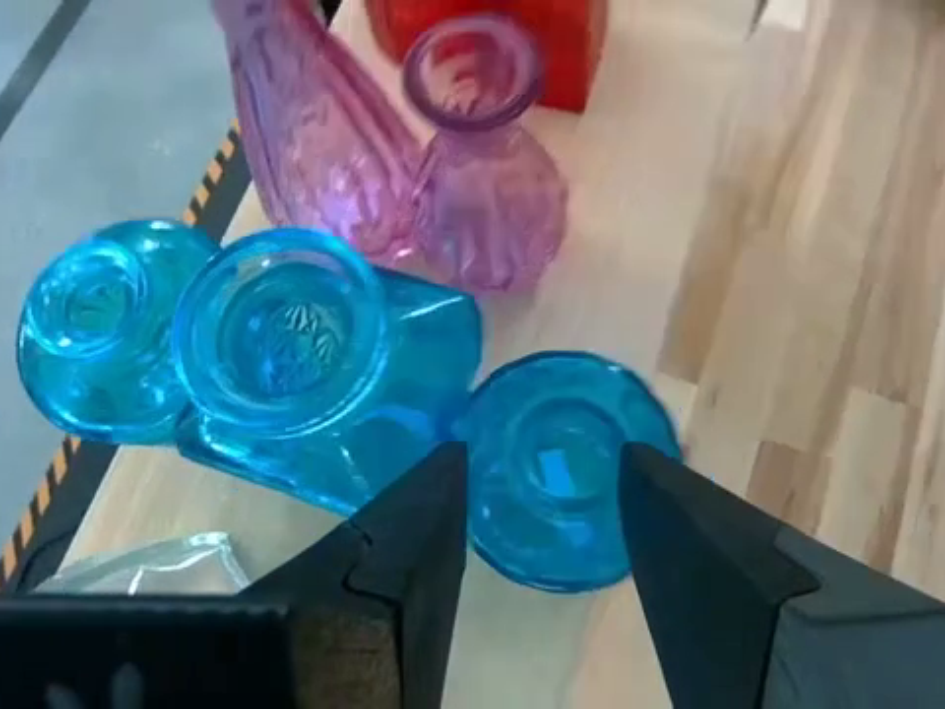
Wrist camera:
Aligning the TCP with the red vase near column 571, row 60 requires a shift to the right.
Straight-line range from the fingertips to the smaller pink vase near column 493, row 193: 12 centimetres.
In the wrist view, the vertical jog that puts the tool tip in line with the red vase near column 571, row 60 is 8 centimetres up.
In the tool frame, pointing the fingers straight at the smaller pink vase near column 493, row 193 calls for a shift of 1 centimetre left and 4 centimetres up.
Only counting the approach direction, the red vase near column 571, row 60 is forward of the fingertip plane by 20 centimetres.
